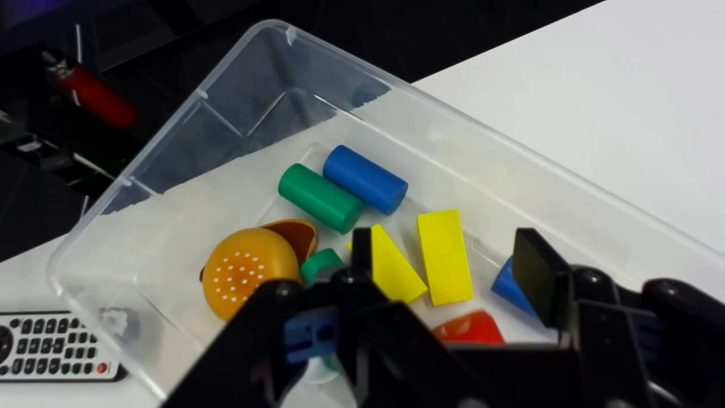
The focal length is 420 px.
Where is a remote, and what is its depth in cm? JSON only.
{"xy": [51, 350], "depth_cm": 30.8}
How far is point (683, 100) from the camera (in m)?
0.33
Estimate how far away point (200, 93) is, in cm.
24.6
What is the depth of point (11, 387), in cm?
31.1
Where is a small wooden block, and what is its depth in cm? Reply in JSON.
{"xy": [439, 224], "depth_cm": 29.1}
